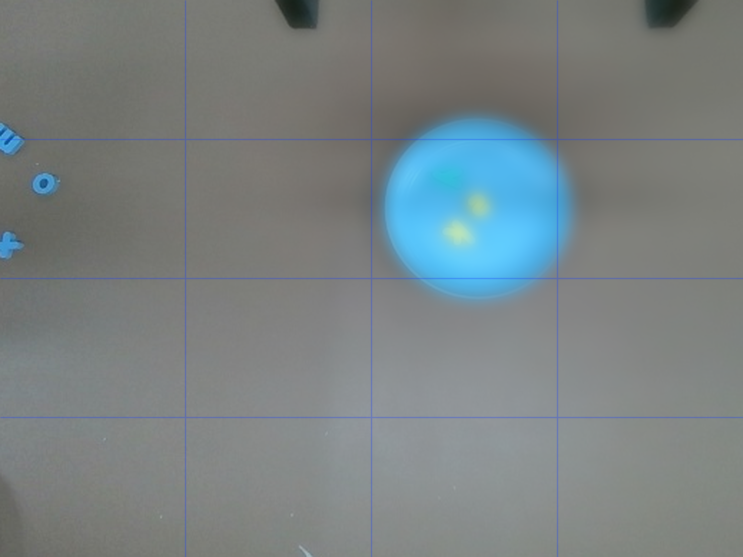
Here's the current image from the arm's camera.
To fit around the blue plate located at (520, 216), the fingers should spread 19.8 cm.
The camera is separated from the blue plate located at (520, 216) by 60.6 cm.
